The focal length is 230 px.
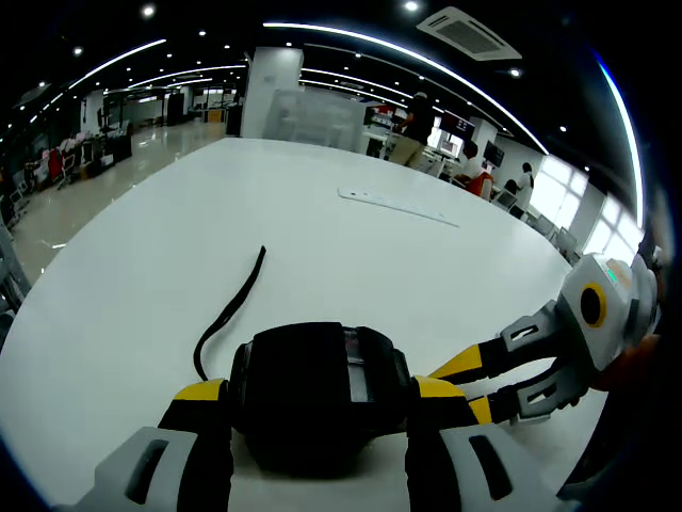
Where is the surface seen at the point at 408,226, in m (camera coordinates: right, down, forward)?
(0.142, -0.078, 0.385)

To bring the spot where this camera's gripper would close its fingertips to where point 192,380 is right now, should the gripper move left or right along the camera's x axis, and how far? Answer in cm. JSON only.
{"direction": "left", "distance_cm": 10.0}

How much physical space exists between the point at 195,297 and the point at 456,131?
14.792 feet

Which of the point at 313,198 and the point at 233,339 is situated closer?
the point at 233,339

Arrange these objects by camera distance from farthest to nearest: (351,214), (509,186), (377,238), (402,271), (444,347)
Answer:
(509,186), (351,214), (377,238), (402,271), (444,347)

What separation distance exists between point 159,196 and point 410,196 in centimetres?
56.7

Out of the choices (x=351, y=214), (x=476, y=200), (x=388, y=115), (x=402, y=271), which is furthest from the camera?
(x=388, y=115)

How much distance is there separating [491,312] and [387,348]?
263 millimetres

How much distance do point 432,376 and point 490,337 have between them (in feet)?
0.448

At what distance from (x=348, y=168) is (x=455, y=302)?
1.675 feet

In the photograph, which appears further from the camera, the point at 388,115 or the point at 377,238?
the point at 388,115

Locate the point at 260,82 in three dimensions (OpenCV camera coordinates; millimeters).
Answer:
(-1595, -4306, 3701)

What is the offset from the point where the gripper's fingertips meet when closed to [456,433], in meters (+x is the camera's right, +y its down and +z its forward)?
(0.040, -0.002, -0.062)

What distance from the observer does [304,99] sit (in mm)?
867

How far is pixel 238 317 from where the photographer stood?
17.4 cm

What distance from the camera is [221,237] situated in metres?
0.248

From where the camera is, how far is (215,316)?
0.169m

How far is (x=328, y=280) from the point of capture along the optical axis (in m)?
0.233

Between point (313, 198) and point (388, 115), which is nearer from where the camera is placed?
point (313, 198)

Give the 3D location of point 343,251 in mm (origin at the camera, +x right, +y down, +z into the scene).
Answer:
(17, -23, 279)

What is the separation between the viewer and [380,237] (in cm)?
32.8

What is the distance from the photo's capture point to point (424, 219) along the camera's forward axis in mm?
436

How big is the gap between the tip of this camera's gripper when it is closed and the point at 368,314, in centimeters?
10.0

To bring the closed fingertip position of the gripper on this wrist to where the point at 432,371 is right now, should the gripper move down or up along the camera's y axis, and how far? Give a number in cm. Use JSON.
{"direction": "down", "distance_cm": 3.1}

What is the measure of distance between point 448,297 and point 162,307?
31.1cm

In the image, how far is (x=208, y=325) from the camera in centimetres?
16.0

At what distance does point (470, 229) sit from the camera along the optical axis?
481mm
